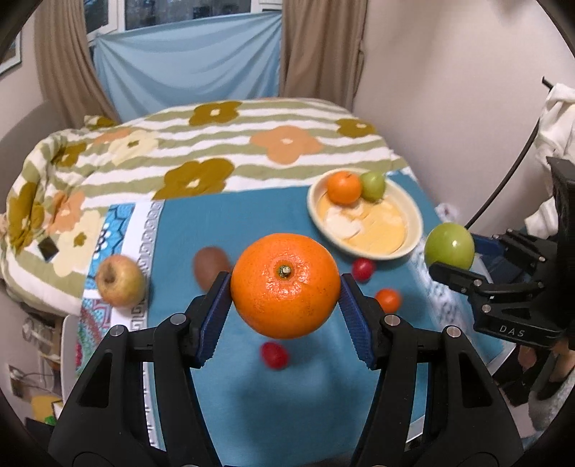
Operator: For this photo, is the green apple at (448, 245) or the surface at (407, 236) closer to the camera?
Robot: green apple at (448, 245)
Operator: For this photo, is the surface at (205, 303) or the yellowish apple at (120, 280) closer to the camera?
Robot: surface at (205, 303)
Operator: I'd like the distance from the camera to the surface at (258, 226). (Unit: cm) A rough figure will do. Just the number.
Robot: 34
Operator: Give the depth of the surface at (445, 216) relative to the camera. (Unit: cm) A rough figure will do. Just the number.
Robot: 76
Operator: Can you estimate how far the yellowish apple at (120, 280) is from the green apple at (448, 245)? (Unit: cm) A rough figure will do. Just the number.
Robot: 34
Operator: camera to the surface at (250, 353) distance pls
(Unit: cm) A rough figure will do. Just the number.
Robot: 22
